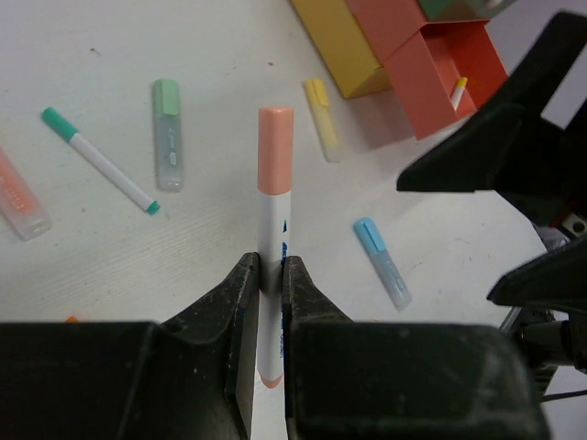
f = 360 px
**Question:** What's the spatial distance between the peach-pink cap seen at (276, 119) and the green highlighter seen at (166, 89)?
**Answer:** roughly 28.0 centimetres

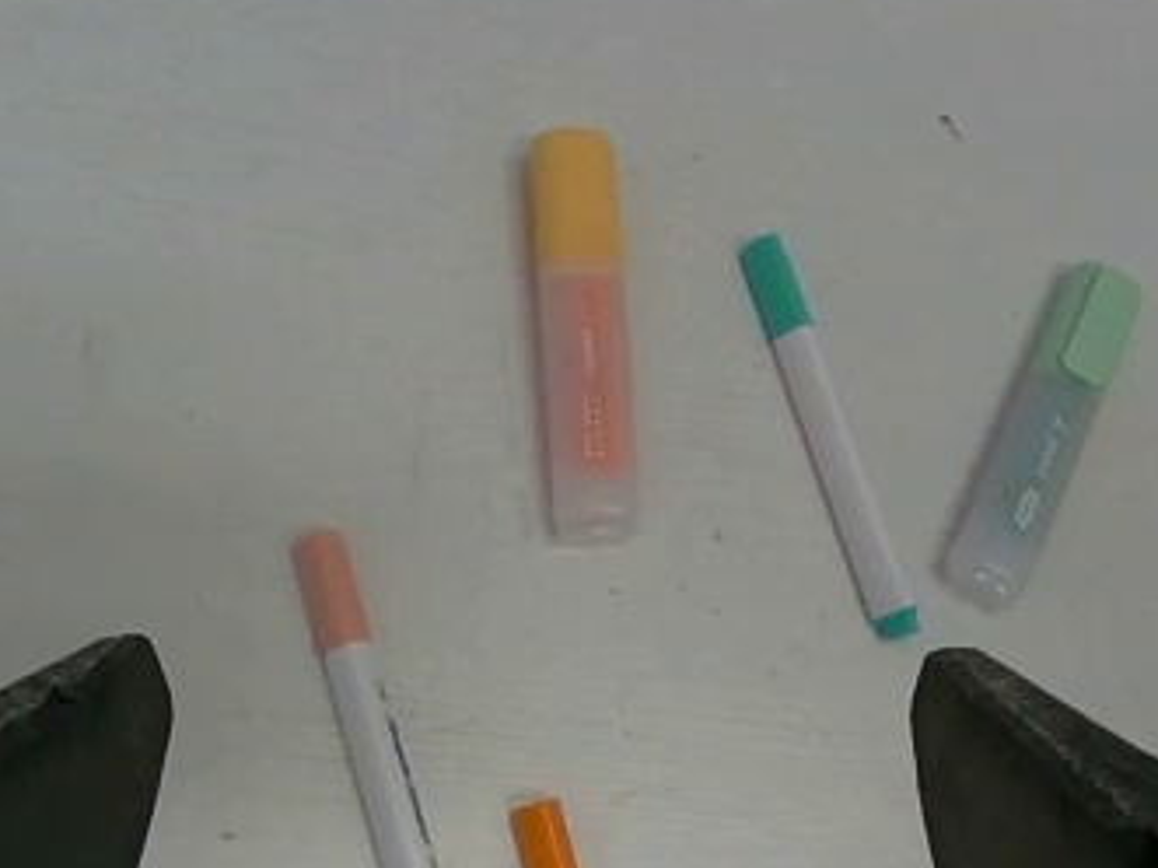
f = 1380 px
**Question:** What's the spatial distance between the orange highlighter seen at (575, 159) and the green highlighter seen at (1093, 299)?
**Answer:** roughly 16.3 centimetres

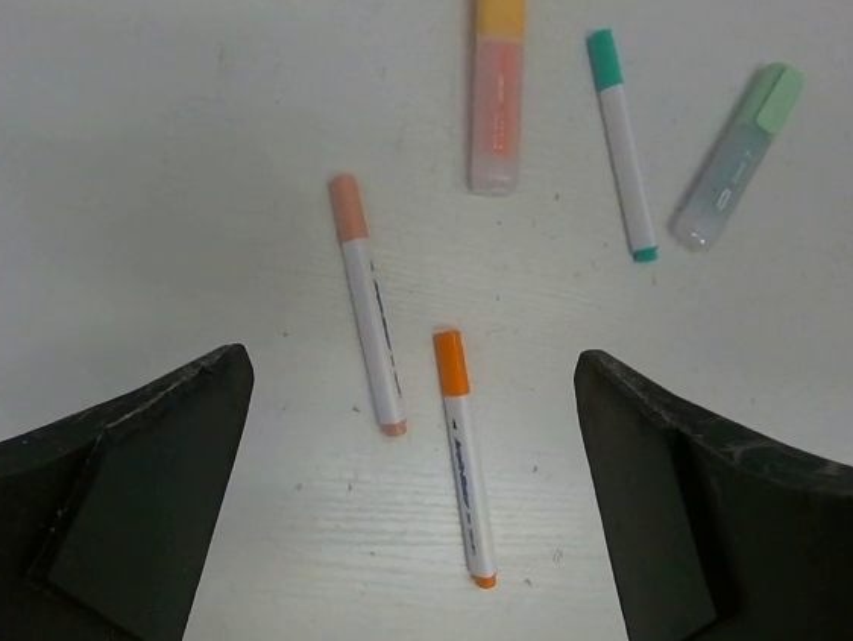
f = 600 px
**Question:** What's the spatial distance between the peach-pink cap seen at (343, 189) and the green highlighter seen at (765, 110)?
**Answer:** roughly 23.1 centimetres

